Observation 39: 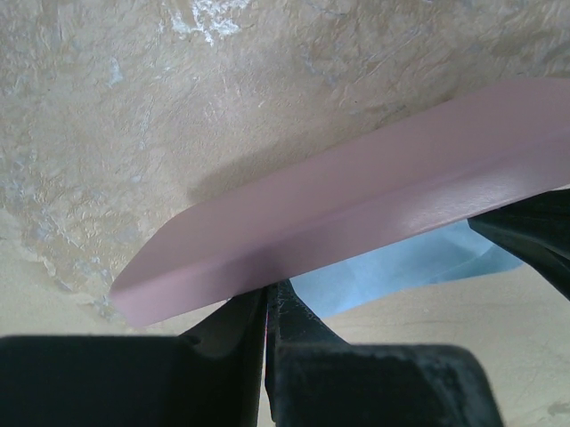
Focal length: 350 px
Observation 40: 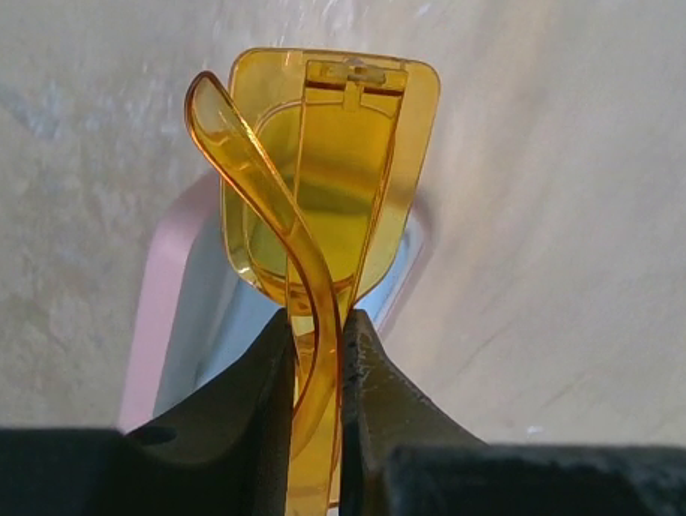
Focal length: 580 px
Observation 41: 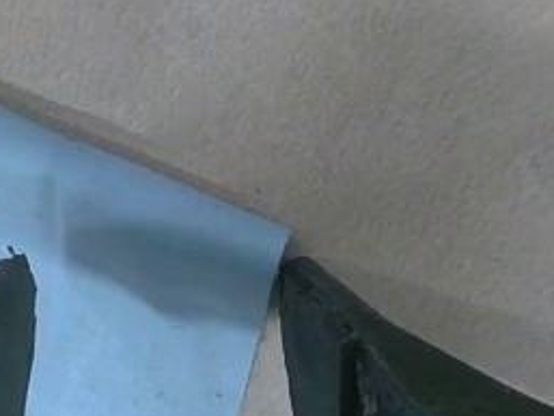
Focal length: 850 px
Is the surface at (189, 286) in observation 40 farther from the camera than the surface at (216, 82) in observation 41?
Yes.
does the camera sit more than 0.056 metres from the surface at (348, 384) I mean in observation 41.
Yes.
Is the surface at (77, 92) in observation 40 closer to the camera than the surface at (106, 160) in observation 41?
No.
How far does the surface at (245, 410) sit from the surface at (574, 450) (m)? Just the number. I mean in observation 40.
0.060
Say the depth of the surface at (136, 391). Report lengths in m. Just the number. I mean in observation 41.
0.171
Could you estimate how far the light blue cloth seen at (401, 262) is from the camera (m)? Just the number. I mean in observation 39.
0.188
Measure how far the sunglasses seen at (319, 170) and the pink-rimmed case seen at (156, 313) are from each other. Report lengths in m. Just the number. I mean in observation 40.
0.096
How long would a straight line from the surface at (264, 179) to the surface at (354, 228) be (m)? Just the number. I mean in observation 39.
0.072
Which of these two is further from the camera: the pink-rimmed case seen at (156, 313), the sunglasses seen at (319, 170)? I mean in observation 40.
pink-rimmed case
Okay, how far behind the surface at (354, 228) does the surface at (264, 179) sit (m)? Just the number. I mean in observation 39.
0.062
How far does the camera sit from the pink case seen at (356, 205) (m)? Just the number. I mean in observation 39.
0.099
